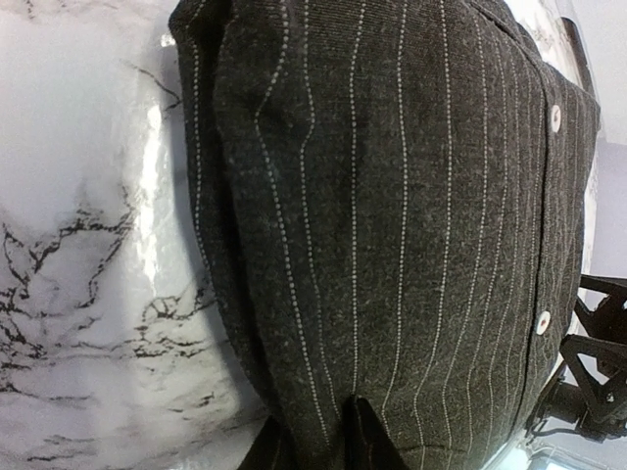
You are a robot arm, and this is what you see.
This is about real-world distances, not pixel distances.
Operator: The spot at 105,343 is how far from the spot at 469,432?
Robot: 0.152 metres
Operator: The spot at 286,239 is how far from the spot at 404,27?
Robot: 0.063 metres
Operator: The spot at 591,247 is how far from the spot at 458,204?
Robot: 0.599 metres
